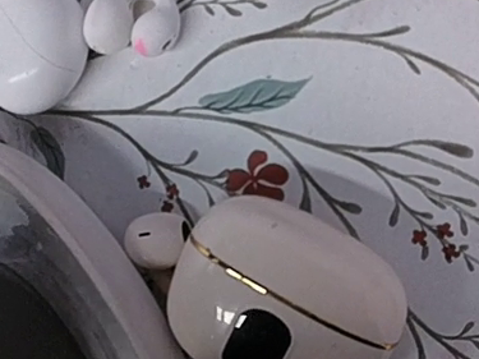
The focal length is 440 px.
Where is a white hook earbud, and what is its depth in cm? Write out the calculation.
Pixel: (155, 236)
Edges: (142, 268), (165, 214)
Size in pixels = sqrt((165 - 142)^2 + (268 - 214)^2) = 59 px
True size: about 1.5 cm
Depth = focal length * true size / size in pixels = 440 * 1.5 / 59 = 11.2 cm
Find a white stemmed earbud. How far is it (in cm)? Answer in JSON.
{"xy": [136, 13], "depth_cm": 10.5}
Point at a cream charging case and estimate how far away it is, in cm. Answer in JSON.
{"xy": [286, 307], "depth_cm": 8.7}
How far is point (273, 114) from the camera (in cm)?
10.6
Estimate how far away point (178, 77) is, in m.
0.110
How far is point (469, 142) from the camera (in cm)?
9.7
